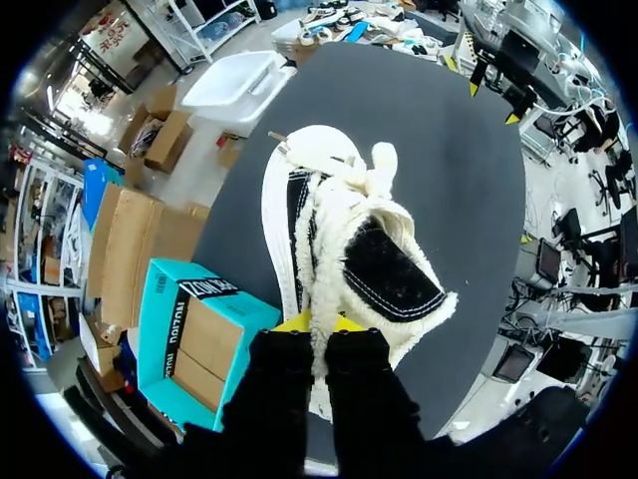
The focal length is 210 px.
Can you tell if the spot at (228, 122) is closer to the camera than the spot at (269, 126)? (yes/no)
no
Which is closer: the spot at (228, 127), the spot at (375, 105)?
the spot at (375, 105)
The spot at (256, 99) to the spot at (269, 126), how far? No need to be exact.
roughly 31 cm
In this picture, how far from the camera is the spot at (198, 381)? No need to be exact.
roughly 36 cm
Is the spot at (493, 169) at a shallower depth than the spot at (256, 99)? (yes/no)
yes
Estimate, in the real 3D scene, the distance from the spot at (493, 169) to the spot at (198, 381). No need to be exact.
roughly 87 cm
